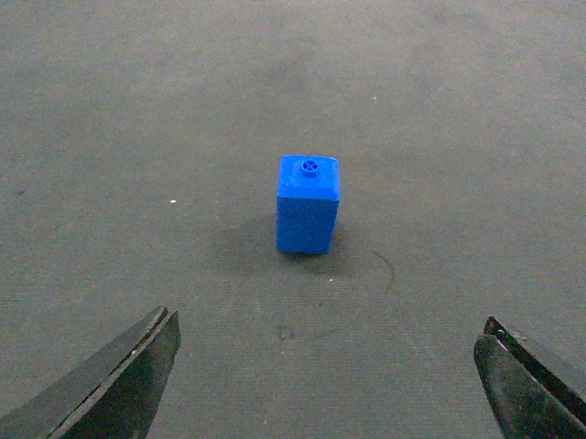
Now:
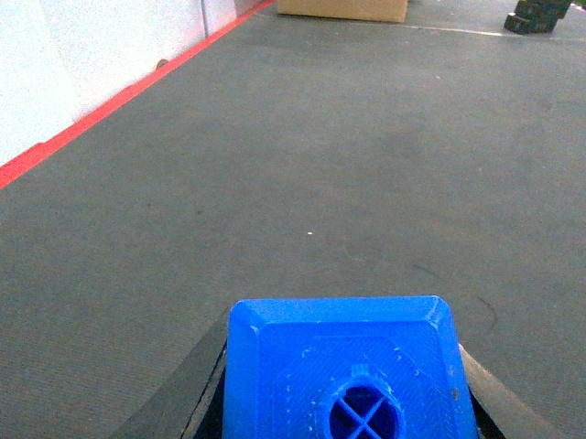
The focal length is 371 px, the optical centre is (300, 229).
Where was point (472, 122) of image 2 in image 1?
[366, 42]
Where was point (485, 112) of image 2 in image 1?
[380, 30]
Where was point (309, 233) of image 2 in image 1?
[172, 201]
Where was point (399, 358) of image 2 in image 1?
moved
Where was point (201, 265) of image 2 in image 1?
[22, 267]
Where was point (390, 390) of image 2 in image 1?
moved
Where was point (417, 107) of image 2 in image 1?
[304, 29]
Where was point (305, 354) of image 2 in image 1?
moved
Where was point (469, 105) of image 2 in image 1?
[362, 24]
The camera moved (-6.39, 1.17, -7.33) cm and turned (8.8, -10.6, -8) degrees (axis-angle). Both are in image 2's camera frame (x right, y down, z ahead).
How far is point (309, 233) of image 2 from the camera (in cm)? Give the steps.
Same point in image 1: (172, 201)
Lens distortion: small
Corrected for the turn = (172, 201) rotated by (-8.8, 10.6, 8) degrees = (246, 246)
Parallax in x = 246 - 309 = -63 px
Pixels from centre = 246 - 300 = -54 px
Depth = (focal length · move right - pixels from centre · move ahead) / parallax = (371 · (-6.39) - (-54) · (-7.33)) / (-63) = (-2370.69 - 395.82) / (-63) = -2766.51 / (-63) = 43.9 cm
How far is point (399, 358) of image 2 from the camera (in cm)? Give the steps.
Same point in image 1: it moved, so can't triangulate
Depth by eye ≈ 6.8 cm
